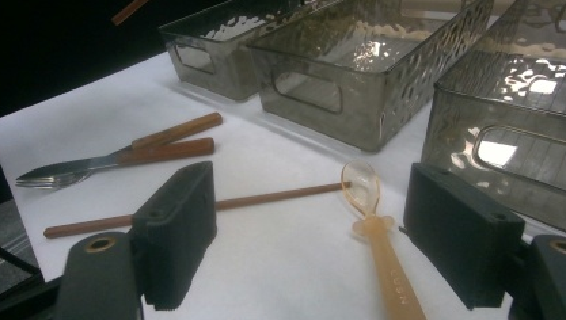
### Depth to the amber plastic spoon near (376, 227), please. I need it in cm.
19.4 centimeters

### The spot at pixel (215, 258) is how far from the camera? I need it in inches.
8.1 inches

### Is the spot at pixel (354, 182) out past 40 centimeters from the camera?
no

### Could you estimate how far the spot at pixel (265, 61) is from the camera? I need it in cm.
28.7 centimeters

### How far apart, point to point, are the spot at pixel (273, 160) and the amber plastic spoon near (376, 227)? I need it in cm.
11.5 centimeters

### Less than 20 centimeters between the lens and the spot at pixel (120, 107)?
no

